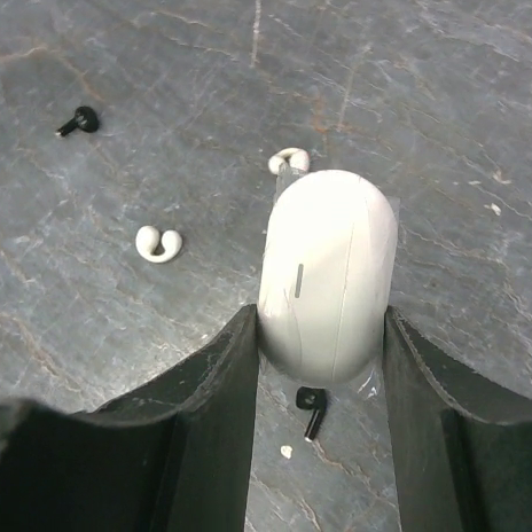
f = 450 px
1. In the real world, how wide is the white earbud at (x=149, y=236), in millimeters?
Approximately 28 mm.
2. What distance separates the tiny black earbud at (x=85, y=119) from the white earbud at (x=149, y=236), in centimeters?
Approximately 11 cm.
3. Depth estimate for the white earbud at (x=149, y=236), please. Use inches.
Approximately 11 in.
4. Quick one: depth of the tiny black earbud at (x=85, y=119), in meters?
Approximately 0.32 m.
